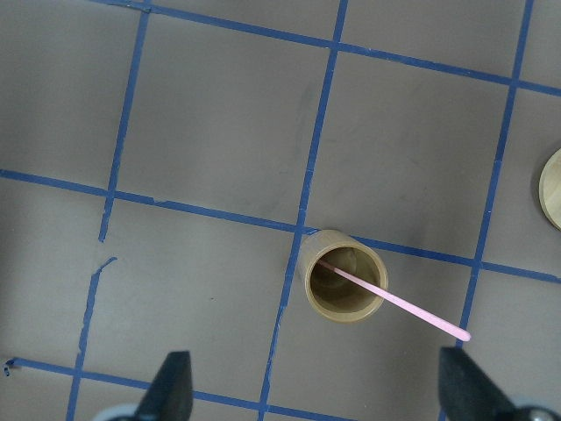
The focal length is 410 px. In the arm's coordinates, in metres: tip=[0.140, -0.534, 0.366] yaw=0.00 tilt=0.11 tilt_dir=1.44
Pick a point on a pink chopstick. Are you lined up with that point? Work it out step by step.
Pink chopstick: at (429, 317)
Spot straight below the gripper: (289, 259)
Error right in the image ~ 0.117 m
Error up in the image ~ -0.033 m
Image right, in the arm's axes = (cos(yaw), sin(yaw)) = (cos(0.00), sin(0.00)) = (1.000, 0.000)
Image up, in the arm's axes = (-sin(yaw), cos(yaw)) = (0.000, 1.000)
Move = error right * image right + error up * image up = 0.117 * (1.000, 0.000) + (-0.033) * (0.000, 1.000) = (0.117, -0.033) m
Goal = tip + move = (0.140, -0.534) + (0.117, -0.033) = (0.257, -0.567) m
Length of the move = sqrt(0.117**2 + (-0.033)**2) = 0.122 m
Lined up (within 0.02 m)? 0.122 >= 0.02, so no
